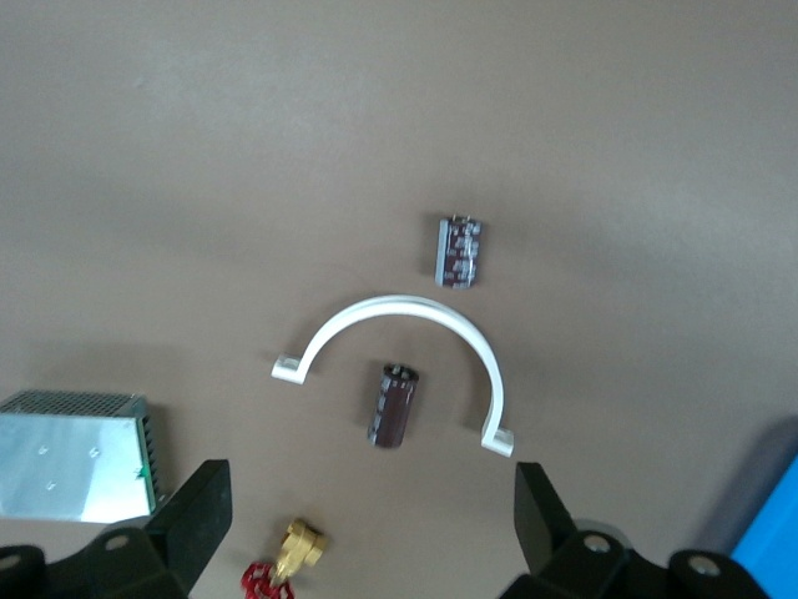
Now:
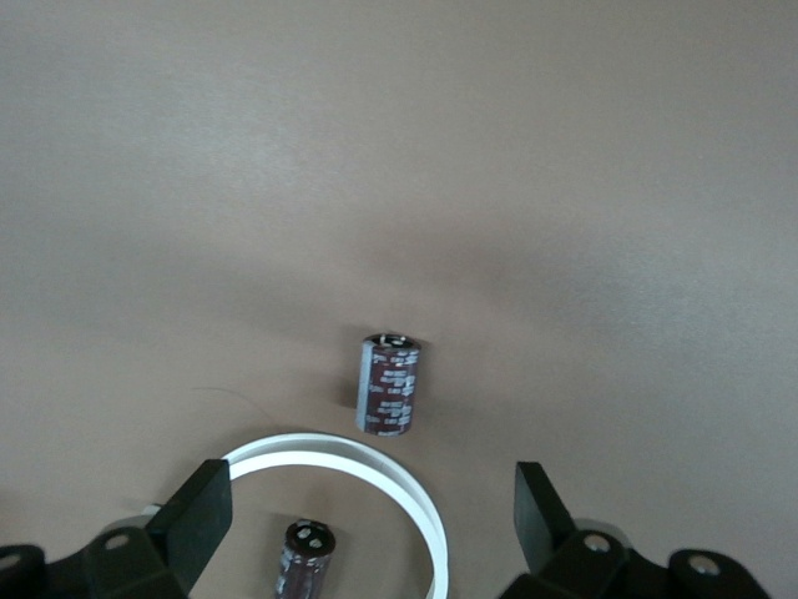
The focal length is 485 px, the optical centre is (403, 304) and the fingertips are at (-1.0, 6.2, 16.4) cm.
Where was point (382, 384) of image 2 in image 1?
[455, 249]
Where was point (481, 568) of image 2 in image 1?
[525, 399]
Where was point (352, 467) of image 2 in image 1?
[431, 314]
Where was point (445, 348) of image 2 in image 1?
[499, 228]
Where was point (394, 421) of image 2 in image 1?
[464, 276]
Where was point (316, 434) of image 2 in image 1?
[402, 296]
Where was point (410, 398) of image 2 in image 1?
[475, 260]
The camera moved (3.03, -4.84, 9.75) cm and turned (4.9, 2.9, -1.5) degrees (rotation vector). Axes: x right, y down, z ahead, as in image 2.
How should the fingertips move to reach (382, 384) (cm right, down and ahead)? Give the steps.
In image 1: (455, 249)
Lens distortion: small
With the camera's turn undone = (455, 249) rotated by (-4.9, -2.9, 1.5) degrees = (431, 292)
Shift in y = 292 − 384 = -92 px
Pixels from centre = 292 − 304 = -12 px
Depth = (focal length × move down − pixels from centre × move ahead) ÷ shift = (485 × (-4.84) − (-12) × 9.75) ÷ (-92) = (-2347.4 − (-117)) ÷ (-92) = -2230.4 ÷ (-92) = 24.2 cm
Right of the camera = (x − centre x) × depth ÷ focal length = (382 − 403) × 24.2 ÷ 485 = -1.0 cm
Down from the camera = (y − centre y) × depth ÷ focal length = (384 − 304) × 24.2 ÷ 485 = 4.0 cm
From the fingertips = (right, down, depth) − fingertips = (-1.0, 4.0, 24.2) − (-1.0, 6.2, 16.4) = (0.0, -2.2, 7.8) cm
Would the fingertips close on that exact spot? no
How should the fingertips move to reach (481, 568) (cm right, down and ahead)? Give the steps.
In image 1: (525, 399)
Lens distortion: small
With the camera's turn undone = (525, 399) rotated by (-4.9, -2.9, 1.5) degrees = (498, 444)
Shift in y = 444 − 568 = -124 px
Pixels from centre = 444 − 304 = 140 px
Depth = (focal length × move down − pixels from centre × move ahead) ÷ shift = (485 × (-4.84) − 140 × 9.75) ÷ (-124) = (-2347.4 − 1365) ÷ (-124) = -3712.4 ÷ (-124) = 29.9 cm
Right of the camera ≈ 4.9 cm
Down from the camera ≈ 16.4 cm
From the fingertips = (right, down, depth) − fingertips = (4.9, 16.4, 29.9) − (-1.0, 6.2, 16.4) = (5.9, 10.2, 13.5) cm
Would the fingertips close on that exact spot? no
